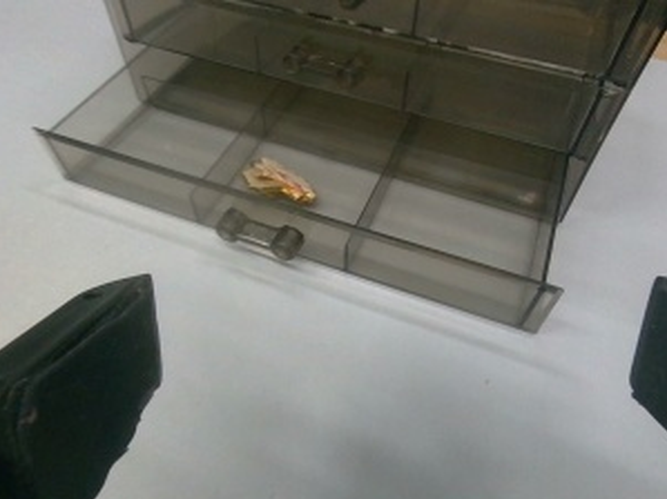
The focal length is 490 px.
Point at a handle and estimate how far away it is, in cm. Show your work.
Location: (257, 235)
Opposite edges: (222, 220), (300, 247)
Apparent span = √((300 − 222)² + (247 − 220)²) = 83 px
Actual span ≈ 3.4 cm
Distance = focal length × actual span / apparent span = 490 × 3.4 / 83 = 20.1 cm
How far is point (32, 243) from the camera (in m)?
0.210
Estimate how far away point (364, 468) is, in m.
0.156
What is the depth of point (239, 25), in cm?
21.1
